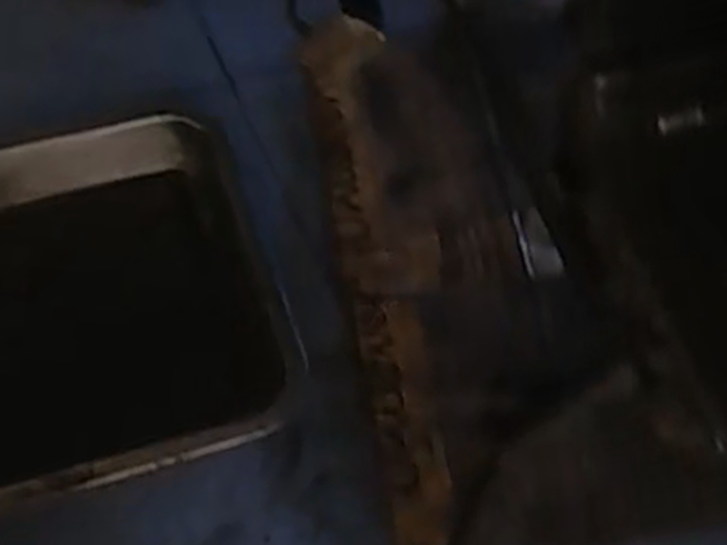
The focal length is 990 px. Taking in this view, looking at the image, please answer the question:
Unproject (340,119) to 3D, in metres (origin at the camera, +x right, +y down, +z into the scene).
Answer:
(-0.017, -0.112, 0.723)

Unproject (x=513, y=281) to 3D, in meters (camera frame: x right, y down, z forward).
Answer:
(0.100, 0.006, 0.667)

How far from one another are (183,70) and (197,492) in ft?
1.133

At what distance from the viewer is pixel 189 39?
75.9 centimetres

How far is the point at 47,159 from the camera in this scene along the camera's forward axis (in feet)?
2.121

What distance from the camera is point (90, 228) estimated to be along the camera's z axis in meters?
0.670

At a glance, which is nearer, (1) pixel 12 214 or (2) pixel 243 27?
(1) pixel 12 214

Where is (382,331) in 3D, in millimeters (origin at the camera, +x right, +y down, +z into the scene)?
(12, 37, 623)

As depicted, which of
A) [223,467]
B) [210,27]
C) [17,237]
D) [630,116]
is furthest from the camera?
[210,27]

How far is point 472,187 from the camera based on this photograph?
62.9 centimetres

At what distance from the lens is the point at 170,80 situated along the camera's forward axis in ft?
2.520

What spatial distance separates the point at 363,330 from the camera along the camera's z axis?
2.060ft

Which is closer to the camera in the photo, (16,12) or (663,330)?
(663,330)

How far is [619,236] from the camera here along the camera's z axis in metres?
0.423

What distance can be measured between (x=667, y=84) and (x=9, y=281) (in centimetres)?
44.1

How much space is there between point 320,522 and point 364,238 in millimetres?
187

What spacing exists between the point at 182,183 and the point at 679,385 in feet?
1.247

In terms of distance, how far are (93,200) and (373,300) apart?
203mm

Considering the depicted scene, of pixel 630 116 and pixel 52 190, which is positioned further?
pixel 52 190

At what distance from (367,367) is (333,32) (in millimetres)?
260

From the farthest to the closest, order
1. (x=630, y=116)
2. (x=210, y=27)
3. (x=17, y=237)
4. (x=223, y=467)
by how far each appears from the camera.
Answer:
(x=210, y=27) → (x=17, y=237) → (x=223, y=467) → (x=630, y=116)

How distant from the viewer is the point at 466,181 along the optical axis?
633 millimetres

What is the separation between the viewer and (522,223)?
666 mm
